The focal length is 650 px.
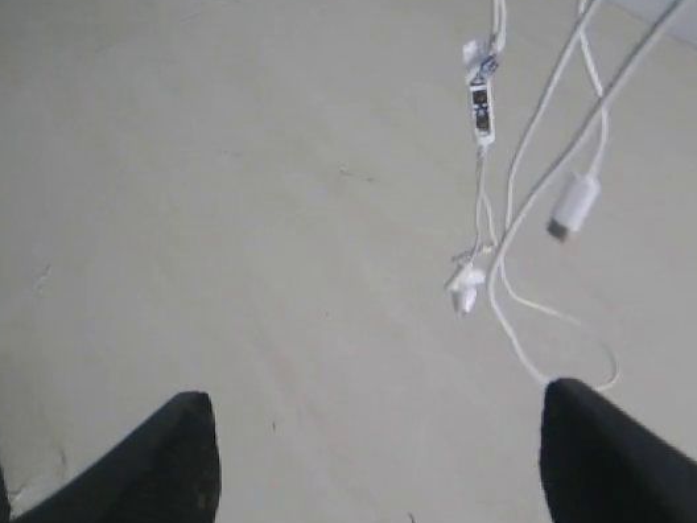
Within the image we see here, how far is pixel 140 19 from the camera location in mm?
807

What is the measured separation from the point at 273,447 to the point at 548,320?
0.22 metres

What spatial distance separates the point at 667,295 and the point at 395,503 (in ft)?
0.82

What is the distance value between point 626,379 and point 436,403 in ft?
0.43

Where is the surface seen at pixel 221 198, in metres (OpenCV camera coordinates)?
(-0.118, -0.058, 0.605)

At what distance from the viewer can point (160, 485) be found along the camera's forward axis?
0.296 ft

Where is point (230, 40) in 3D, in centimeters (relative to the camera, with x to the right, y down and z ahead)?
(-13.6, -25.5, 75.3)

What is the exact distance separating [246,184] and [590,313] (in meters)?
0.33

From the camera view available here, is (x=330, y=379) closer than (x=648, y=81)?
Yes

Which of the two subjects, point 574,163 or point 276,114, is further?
point 276,114

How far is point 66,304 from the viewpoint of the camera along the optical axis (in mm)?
562

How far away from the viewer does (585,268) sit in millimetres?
504

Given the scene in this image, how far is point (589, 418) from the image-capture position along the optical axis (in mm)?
99

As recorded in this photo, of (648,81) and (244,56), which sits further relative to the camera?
(244,56)

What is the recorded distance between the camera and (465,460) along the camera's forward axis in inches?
16.91

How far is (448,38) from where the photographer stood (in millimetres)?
693

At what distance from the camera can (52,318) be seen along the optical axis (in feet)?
1.82
